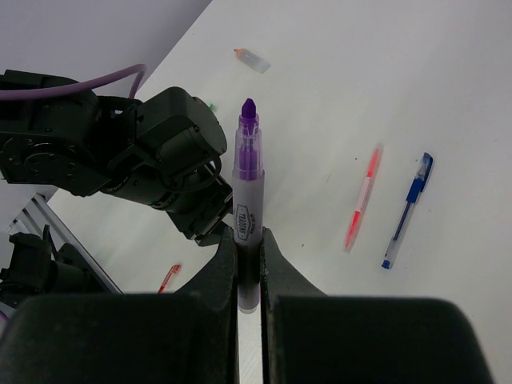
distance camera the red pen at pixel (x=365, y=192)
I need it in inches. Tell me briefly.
Roughly 15.3 inches from the viewpoint.
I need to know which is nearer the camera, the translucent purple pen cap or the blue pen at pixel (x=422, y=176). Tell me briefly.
The translucent purple pen cap is nearer.
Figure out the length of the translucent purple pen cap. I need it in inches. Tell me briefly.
Somewhere around 1.0 inches.
